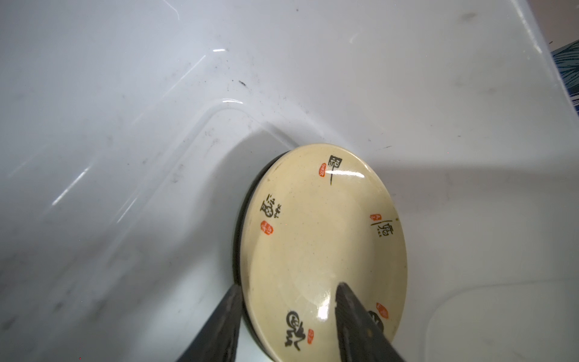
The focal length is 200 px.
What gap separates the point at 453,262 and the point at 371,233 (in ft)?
0.244

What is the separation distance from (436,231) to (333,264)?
122 mm

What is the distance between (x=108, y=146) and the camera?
105 mm

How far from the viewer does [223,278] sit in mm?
133

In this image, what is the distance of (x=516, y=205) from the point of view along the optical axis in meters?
0.164

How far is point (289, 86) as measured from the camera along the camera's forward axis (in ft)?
0.584

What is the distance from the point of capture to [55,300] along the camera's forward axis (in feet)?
0.298

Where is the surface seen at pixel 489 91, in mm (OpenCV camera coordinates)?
(132, -52, 132)

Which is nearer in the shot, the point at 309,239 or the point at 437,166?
the point at 309,239

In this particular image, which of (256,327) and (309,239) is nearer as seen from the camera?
(256,327)

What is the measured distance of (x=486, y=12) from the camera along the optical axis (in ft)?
0.347

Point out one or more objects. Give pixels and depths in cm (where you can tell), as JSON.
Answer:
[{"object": "dark-rimmed plate", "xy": [242, 220]}, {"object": "cream plate", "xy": [323, 238], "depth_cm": 16.5}]

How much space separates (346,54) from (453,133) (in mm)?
105

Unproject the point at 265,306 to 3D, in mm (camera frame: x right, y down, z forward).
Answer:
(-13, 72, 121)

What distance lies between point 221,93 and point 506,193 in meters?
0.246

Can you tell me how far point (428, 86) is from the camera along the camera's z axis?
0.465 ft

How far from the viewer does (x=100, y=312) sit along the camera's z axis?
98 millimetres

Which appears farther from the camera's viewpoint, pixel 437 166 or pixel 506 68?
pixel 437 166
